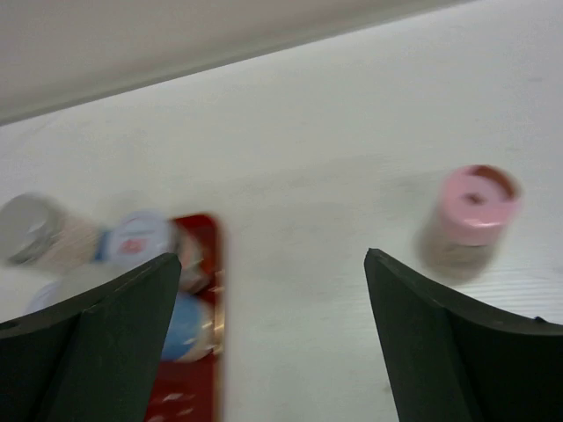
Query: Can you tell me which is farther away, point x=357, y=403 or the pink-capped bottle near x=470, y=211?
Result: Point x=357, y=403.
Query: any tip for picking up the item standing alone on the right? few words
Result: Grip the sides, keep it upright.
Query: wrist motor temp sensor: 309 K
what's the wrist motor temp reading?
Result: The wrist motor temperature reads 309 K.
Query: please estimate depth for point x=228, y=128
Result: Around 464 millimetres.
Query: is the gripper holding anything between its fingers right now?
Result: No, there's nothing held between the fingers.
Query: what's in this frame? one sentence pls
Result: A blurry view of a white surface with a pink-topped container on the right, several containers in and around a red tray on the left, and dark gripper fingers in front.
